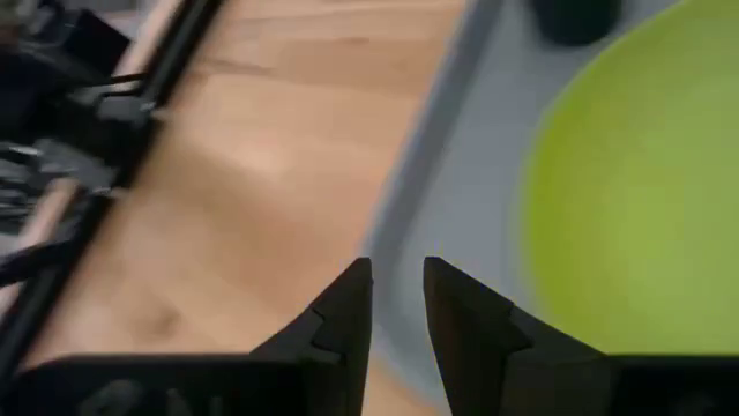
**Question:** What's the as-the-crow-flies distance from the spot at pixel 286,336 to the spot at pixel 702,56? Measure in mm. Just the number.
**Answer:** 256

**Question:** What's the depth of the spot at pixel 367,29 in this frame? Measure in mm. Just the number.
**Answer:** 373

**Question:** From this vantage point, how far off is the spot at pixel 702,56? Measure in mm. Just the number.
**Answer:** 197

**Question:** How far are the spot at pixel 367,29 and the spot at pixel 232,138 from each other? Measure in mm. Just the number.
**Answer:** 187

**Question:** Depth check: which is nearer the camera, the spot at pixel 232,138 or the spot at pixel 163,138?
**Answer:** spot at pixel 232,138

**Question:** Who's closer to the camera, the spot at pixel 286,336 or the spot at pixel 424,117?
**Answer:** spot at pixel 286,336

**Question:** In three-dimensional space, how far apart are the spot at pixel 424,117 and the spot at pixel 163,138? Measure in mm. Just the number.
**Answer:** 393

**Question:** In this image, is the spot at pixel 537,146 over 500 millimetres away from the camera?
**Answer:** no

